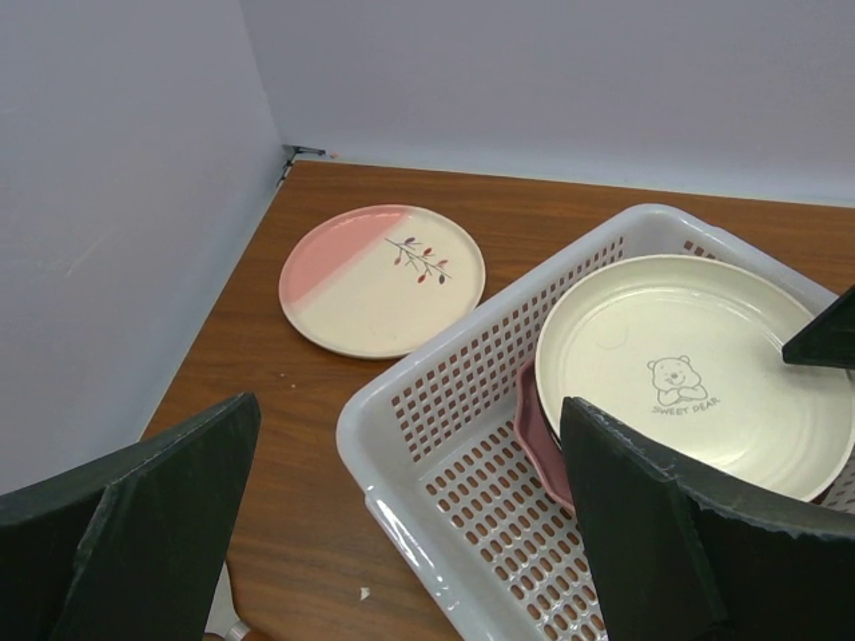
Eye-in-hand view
The cream plate near x=381, y=277 sits 39.9 cm from the gripper's fingertips.
